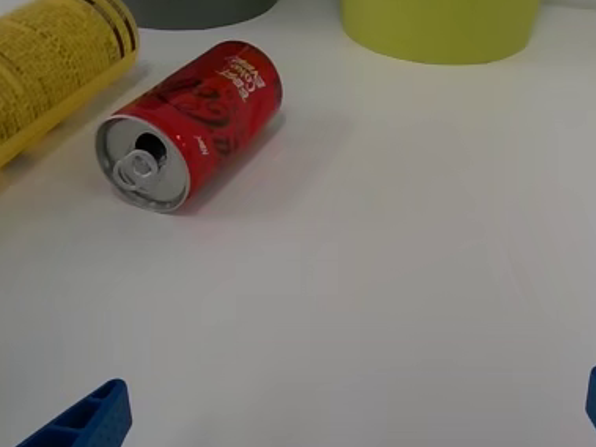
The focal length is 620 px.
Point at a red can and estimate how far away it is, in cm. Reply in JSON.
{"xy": [189, 125], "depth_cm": 28.9}
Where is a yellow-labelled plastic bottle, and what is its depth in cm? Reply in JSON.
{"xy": [44, 76], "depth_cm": 32.6}
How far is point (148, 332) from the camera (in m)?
0.247
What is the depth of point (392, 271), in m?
0.281
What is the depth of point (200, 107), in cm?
29.9
